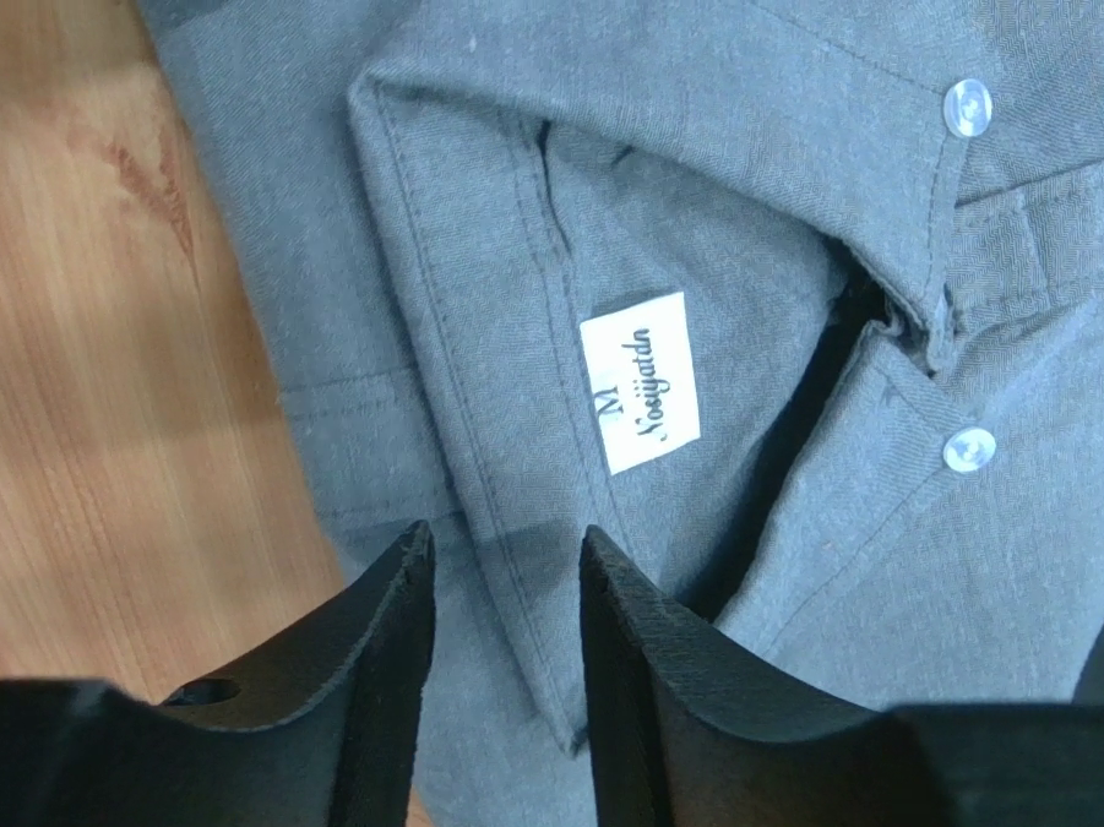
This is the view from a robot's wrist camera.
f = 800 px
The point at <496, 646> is 1.2 inches above the tabletop.
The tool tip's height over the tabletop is 1.6 inches.
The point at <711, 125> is 1.3 inches above the tabletop.
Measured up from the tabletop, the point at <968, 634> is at 1.3 inches.
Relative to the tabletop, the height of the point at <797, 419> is 1.0 inches.
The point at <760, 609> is 1.5 inches above the tabletop.
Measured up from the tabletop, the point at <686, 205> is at 1.0 inches.
